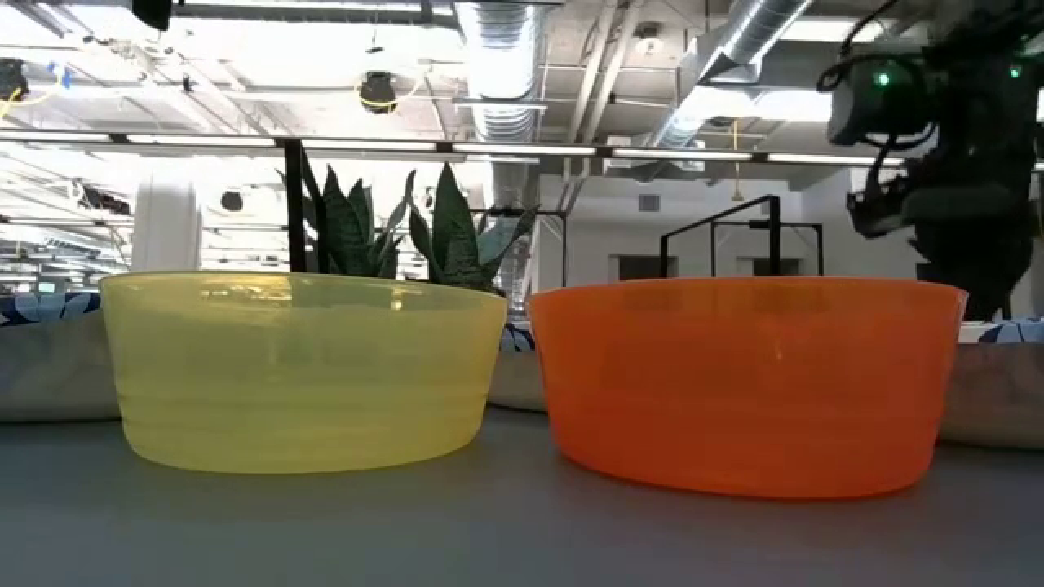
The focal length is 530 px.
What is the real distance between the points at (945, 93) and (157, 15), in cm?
63.6
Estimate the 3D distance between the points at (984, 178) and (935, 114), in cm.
6.0
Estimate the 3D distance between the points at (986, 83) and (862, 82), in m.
0.083
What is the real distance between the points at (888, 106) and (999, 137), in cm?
7.4
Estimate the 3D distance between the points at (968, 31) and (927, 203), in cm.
13.9
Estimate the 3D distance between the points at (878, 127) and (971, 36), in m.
0.078
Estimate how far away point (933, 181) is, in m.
0.399
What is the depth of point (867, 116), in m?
0.402
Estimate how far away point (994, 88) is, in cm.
38.0
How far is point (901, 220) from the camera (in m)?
0.358
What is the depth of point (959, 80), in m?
0.396
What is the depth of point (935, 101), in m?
0.387
